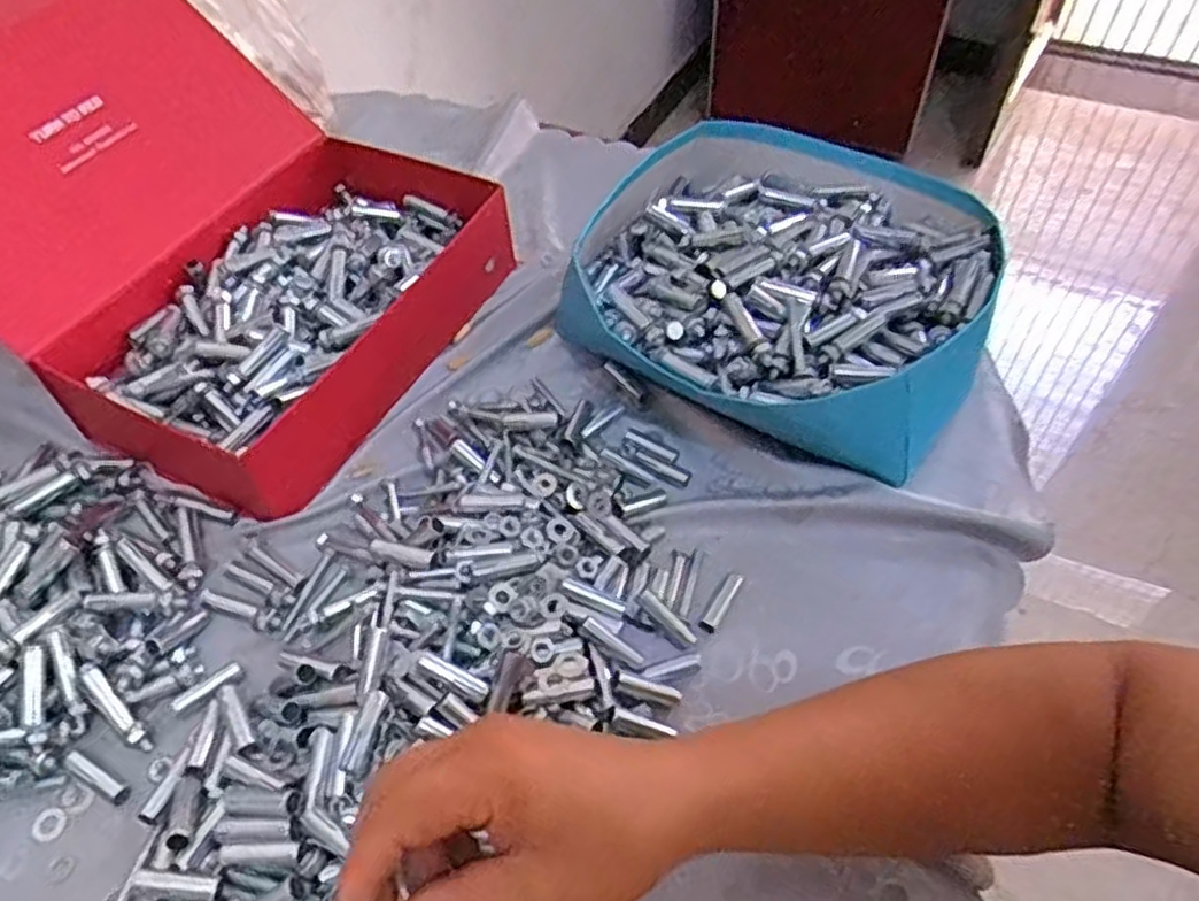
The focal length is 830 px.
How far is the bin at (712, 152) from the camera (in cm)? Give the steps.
Endpoints: (593, 213), (979, 365)
Physical span ~ 30.7 cm
Span in the image = sqrt((979 - 593)**2 + (365 - 213)**2) = 415 px
Depth = focal length * physical span / span in the image = 830 * 30.7 / 415 = 61.4 cm
